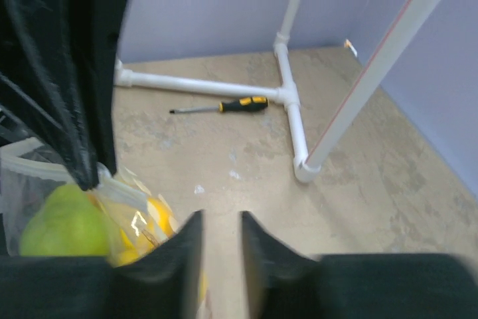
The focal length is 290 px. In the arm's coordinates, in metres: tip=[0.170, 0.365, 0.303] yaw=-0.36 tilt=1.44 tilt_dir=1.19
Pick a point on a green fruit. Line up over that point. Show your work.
Green fruit: pixel (64, 232)
Where the gripper would land: (190, 308)
Error right in the image ~ -0.116 m
Error up in the image ~ 0.028 m
Image right, in the arm's axes = (cos(yaw), sin(yaw)) = (cos(-0.36), sin(-0.36)) = (0.936, -0.352)
Image up, in the arm's axes = (-sin(yaw), cos(yaw)) = (0.352, 0.936)
Move = error right * image right + error up * image up = -0.116 * (0.936, -0.352) + 0.028 * (0.352, 0.936) = (-0.099, 0.067) m
Goal = tip + move = (0.170, 0.365) + (-0.099, 0.067) = (0.071, 0.432) m
Distance to move = sqrt((-0.099)**2 + 0.067**2) = 0.120 m
Already lined up (within 0.02 m)? 0.120 >= 0.02, so no
